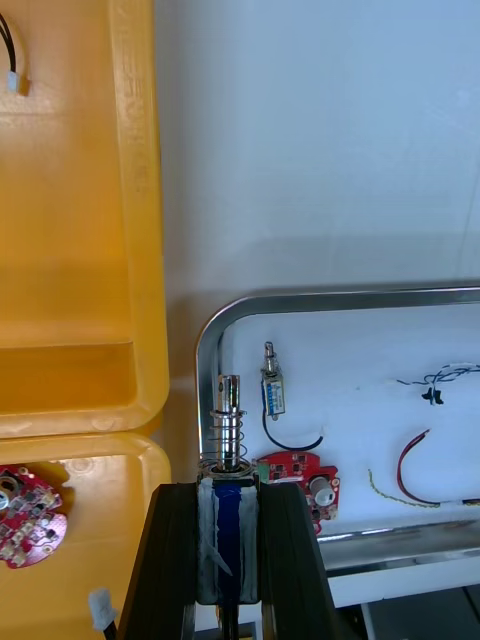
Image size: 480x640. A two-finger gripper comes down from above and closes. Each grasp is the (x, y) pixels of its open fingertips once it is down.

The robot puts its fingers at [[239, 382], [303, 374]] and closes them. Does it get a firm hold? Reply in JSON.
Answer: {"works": true}

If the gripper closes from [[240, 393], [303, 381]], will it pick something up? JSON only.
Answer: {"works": true}

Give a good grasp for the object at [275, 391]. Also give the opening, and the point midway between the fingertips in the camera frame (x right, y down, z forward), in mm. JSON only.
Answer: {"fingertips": [[244, 374], [297, 370]], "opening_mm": 38, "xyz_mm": [29, 44, 277]}

